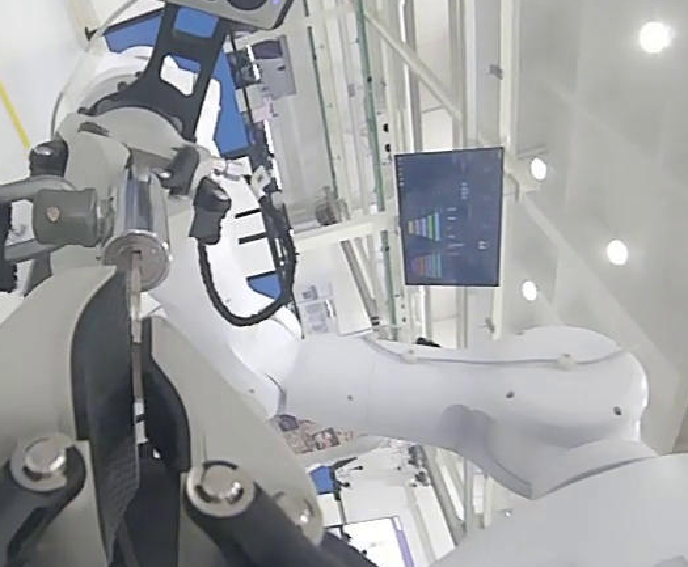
**I'd like the distance from the camera to point (613, 305).**
17.5 feet

**What's the distance between point (613, 305) and point (536, 401)?**
16.8 feet

**Is point (569, 212) further back in the scene than point (197, 191)?**
yes

**Point (680, 292) and point (536, 401): which of them is farther from the lens?**
point (680, 292)

